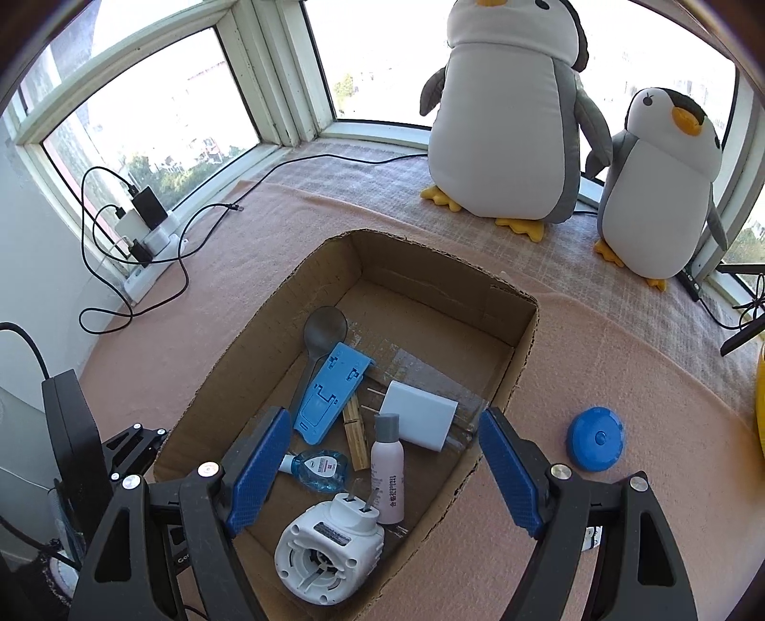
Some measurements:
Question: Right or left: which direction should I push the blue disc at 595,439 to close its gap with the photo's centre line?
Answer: Left.

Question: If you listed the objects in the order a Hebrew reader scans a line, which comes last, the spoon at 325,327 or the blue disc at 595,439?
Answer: The spoon.

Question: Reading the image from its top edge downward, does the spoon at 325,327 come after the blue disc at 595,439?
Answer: No.

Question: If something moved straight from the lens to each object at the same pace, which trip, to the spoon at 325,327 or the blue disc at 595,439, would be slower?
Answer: The spoon.

